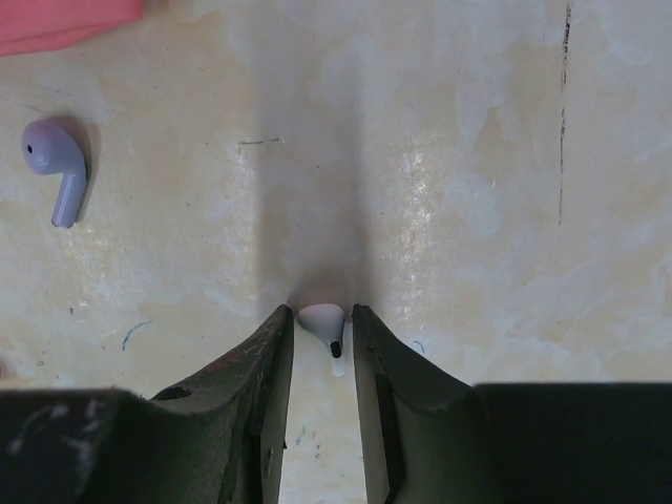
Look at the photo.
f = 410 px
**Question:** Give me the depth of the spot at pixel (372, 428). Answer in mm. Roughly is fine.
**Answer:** 87mm or so.

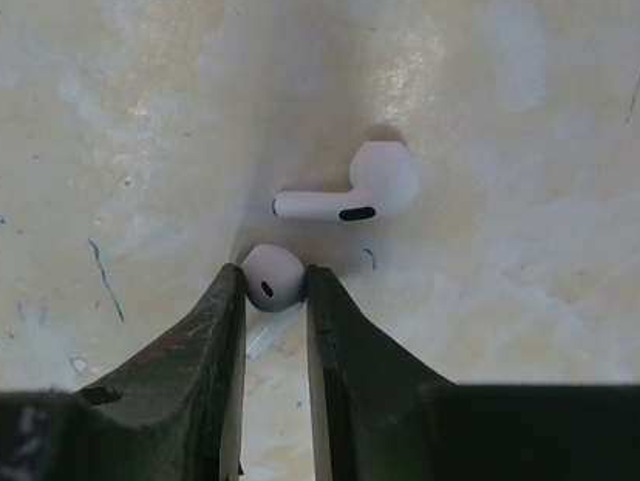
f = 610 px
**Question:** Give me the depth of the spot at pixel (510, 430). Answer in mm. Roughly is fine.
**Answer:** 34mm or so.

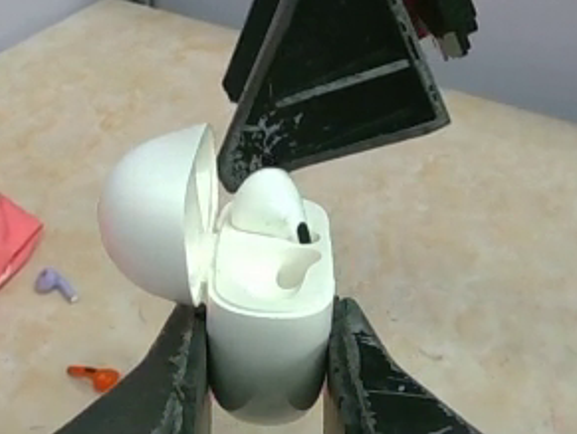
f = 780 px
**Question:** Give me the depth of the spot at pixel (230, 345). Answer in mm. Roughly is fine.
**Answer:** 118mm or so.

